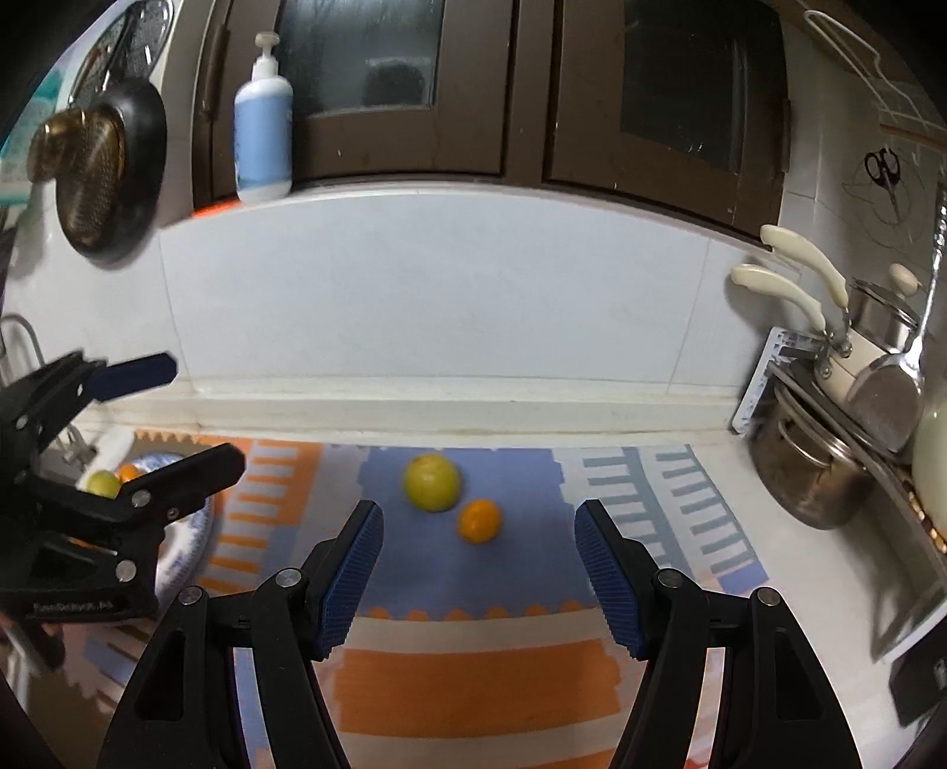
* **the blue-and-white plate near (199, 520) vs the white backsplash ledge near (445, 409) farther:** white backsplash ledge
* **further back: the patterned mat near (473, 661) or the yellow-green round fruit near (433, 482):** yellow-green round fruit
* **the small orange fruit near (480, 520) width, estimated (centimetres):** 3.3
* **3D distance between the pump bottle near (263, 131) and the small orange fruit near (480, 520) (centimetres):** 39.7
